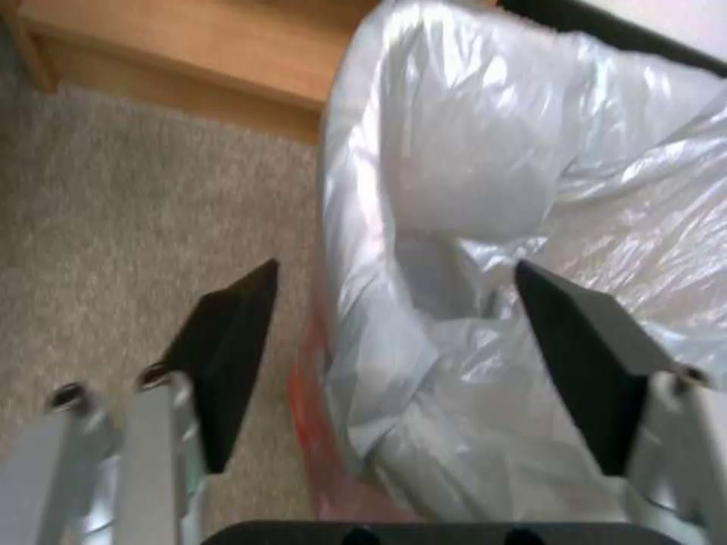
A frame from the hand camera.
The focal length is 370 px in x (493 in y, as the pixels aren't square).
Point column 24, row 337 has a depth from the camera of 0.30 m.
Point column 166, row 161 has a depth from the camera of 0.38 m.
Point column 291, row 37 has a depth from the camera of 0.39 m.
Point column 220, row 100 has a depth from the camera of 0.39 m.
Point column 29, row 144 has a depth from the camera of 0.35 m.
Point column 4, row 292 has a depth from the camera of 0.30 m.
